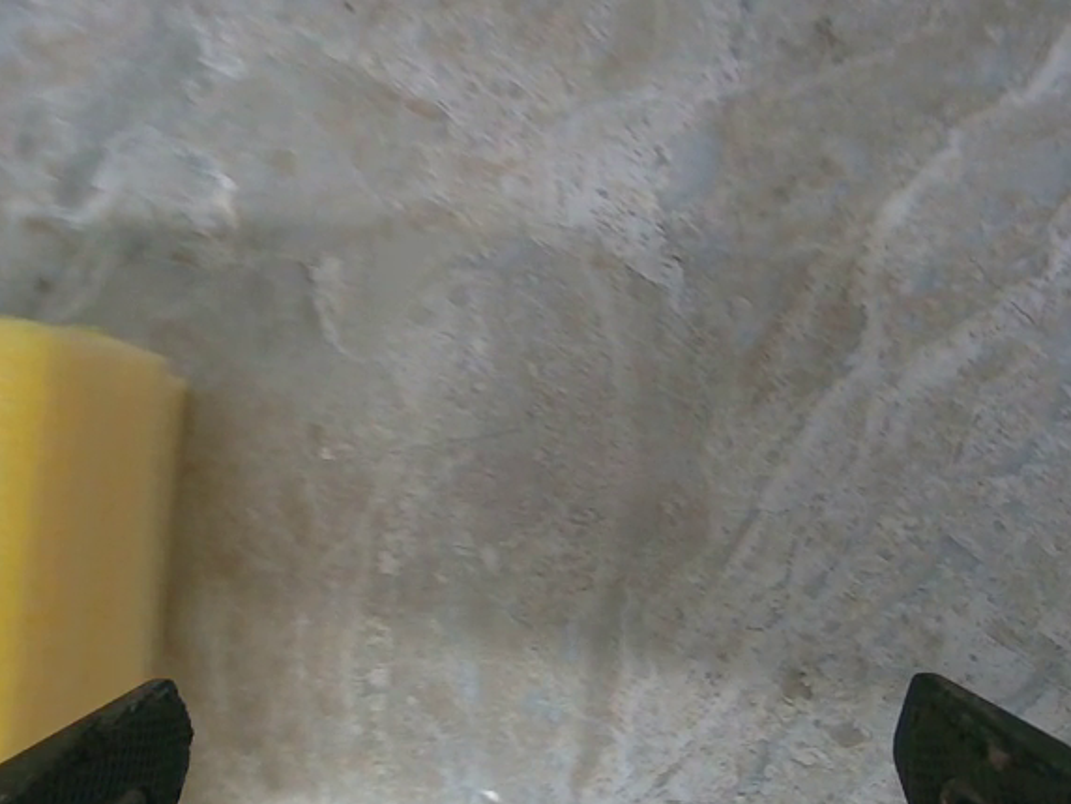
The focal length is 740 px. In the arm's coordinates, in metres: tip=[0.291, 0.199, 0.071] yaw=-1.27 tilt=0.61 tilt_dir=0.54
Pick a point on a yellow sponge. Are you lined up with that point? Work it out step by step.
Yellow sponge: pixel (47, 422)
Spot straight below the gripper: (590, 653)
Gap right in the picture ≈ -0.077 m
Gap up in the picture ≈ 0.042 m
Picture right, in the arm's axes = (cos(yaw), sin(yaw)) = (cos(-1.27), sin(-1.27)) = (0.296, -0.955)
Picture up, in the arm's axes = (-sin(yaw), cos(yaw)) = (0.955, 0.296)
Move = gap right · picture right + gap up · picture up = -0.077 · (0.296, -0.955) + 0.042 · (0.955, 0.296) = (0.017, 0.086) m
Goal = tip + move = (0.291, 0.199) + (0.017, 0.086) = (0.308, 0.285) m
Length of the move = √(0.017² + 0.086²) = 0.088 m
Lined up (within 0.02 m)? 0.088 ≥ 0.02, so no
